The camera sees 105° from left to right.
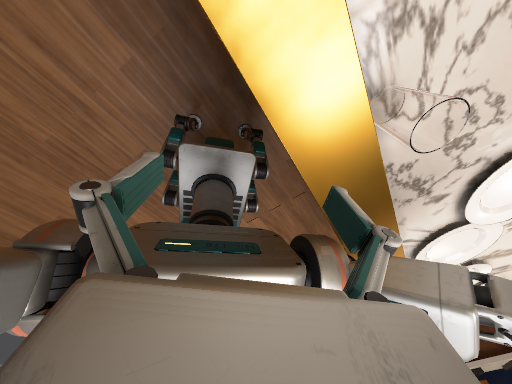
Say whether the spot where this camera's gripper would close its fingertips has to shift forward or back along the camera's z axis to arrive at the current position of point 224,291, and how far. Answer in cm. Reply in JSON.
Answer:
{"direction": "back", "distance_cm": 12.3}

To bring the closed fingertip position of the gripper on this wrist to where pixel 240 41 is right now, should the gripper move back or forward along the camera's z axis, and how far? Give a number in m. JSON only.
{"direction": "forward", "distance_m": 0.058}

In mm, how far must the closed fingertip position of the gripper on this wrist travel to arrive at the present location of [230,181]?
670

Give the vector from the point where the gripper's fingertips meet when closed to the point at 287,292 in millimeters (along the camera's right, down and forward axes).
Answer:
(14, 36, -118)

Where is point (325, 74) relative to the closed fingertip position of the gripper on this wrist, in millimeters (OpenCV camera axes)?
(98, -149, 89)

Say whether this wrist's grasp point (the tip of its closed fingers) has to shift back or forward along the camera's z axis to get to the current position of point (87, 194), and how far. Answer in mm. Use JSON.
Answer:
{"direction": "back", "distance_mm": 77}

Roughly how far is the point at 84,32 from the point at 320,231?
2168 mm

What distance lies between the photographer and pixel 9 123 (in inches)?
43.53

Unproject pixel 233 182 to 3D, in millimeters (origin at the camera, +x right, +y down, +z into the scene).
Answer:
(-98, -41, 852)

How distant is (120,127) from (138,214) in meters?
0.73

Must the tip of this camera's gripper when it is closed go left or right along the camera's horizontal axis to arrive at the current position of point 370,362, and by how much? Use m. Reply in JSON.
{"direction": "right", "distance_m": 0.030}

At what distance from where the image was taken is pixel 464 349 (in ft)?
1.03

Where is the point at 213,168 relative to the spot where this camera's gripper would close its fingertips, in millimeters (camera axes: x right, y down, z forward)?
(-168, -88, 626)

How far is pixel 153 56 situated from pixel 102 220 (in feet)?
4.04

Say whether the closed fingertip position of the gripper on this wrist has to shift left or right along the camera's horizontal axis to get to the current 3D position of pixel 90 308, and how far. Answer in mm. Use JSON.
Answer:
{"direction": "left", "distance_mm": 28}

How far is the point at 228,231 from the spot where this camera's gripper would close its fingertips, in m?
0.38

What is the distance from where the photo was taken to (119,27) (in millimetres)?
916

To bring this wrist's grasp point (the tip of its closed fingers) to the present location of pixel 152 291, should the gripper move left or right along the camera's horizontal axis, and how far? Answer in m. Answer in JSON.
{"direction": "left", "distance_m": 0.019}

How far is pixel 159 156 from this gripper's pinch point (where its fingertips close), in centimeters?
7.5

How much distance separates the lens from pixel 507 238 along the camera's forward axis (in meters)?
0.67
